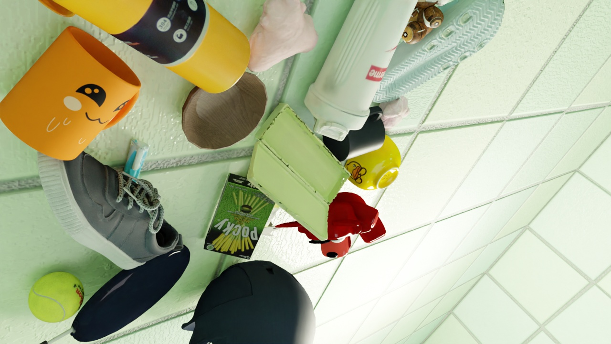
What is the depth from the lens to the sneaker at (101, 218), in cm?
51.4
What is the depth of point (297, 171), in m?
0.635
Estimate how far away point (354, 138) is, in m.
0.678
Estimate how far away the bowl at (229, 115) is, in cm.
55.0
